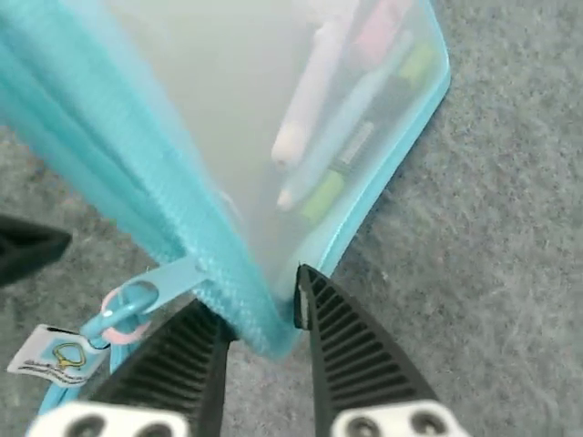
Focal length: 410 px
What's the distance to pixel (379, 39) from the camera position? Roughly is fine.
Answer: 7 inches
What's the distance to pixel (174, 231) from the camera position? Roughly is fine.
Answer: 4 inches
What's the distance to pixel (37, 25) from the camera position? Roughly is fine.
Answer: 3 inches
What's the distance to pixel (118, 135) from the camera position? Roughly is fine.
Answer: 3 inches
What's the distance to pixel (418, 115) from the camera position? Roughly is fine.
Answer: 9 inches
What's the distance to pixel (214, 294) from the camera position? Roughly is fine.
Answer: 4 inches
